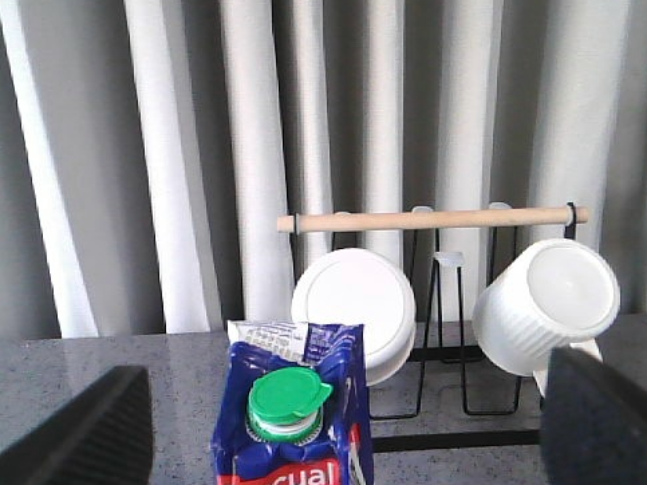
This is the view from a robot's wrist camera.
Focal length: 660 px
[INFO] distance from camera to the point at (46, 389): 0.631 m.
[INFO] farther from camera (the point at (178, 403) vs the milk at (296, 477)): The point at (178, 403).
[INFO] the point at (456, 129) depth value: 0.627 m.
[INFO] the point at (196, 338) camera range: 0.703 m.
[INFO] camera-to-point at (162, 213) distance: 0.657 m.
